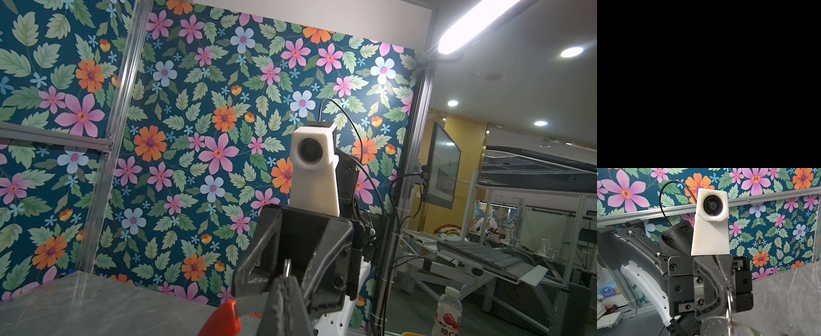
Operator: Find the distance between the spot at pixel x=810, y=233 and the camera. In millimeters, please.
Robot: 750
Operator: Is it the spot at pixel x=805, y=326 or the spot at pixel x=740, y=234 that's closer to the camera?
Robot: spot at pixel x=805, y=326
Operator: The spot at pixel x=679, y=190 or the spot at pixel x=773, y=252: which one is farther away from the camera?
Robot: spot at pixel x=773, y=252
Operator: How far does the spot at pixel x=753, y=231 lie from the point of view of this shot? In millimeters, please.
Robot: 727
Operator: Give me the depth of the spot at pixel x=758, y=209. In millimeters, please.
Robot: 691
Operator: Now find how far the spot at pixel x=805, y=326 is from the spot at pixel x=679, y=190. In millimeters, please.
Robot: 686
